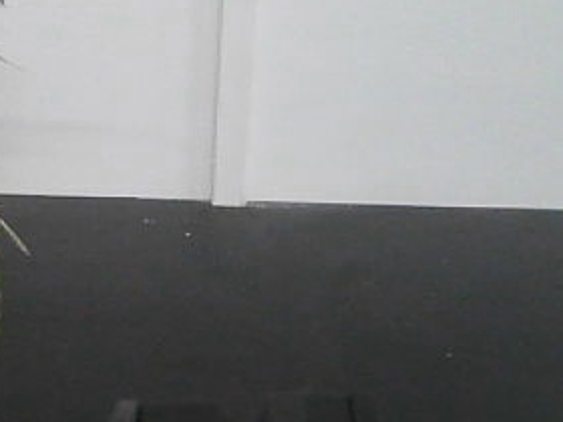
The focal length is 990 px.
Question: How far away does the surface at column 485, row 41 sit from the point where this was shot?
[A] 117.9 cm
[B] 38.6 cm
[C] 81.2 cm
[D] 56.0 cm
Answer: [C] 81.2 cm

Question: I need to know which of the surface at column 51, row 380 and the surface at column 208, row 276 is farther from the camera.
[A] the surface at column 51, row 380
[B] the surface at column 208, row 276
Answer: [B] the surface at column 208, row 276

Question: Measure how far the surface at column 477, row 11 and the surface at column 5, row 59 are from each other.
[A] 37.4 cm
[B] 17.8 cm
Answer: [A] 37.4 cm

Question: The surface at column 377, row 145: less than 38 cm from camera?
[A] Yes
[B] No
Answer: [B] No

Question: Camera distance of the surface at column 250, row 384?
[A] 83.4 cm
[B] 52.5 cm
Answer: [B] 52.5 cm

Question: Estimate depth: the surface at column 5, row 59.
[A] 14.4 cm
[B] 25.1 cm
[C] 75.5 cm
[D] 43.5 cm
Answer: [C] 75.5 cm

